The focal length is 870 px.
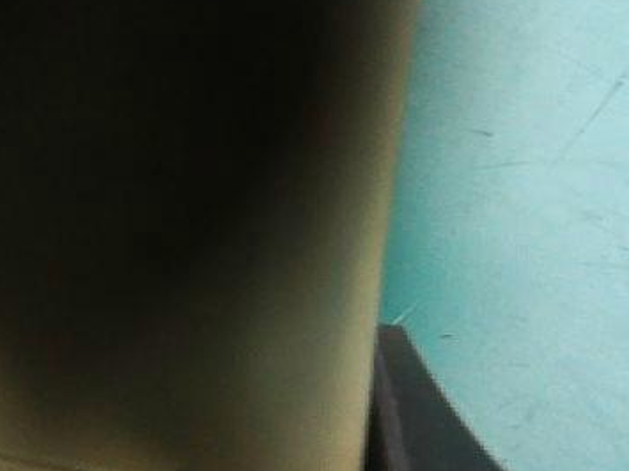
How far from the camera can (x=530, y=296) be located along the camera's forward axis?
9.20 inches

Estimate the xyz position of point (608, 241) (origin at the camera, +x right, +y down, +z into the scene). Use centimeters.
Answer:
(7.8, 0.2, 23.2)

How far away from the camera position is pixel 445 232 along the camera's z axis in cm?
23.3

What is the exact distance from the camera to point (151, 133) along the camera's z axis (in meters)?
0.19

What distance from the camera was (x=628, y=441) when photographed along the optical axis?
0.772ft

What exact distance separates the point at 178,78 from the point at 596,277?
4.76 inches

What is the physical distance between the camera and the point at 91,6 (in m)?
0.19

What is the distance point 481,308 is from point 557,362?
0.02 m

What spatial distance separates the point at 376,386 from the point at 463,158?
0.14m

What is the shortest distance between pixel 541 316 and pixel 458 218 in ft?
0.11

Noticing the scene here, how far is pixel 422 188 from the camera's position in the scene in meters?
0.23

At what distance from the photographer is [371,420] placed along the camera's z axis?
9.7cm

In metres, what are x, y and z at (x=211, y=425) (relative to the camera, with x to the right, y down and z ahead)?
(-0.021, 0.039, 0.187)

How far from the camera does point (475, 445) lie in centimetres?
8.9

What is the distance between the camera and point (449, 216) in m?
0.23

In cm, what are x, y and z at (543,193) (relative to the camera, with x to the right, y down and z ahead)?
(6.1, -1.1, 23.2)

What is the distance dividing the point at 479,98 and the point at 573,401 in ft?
0.28
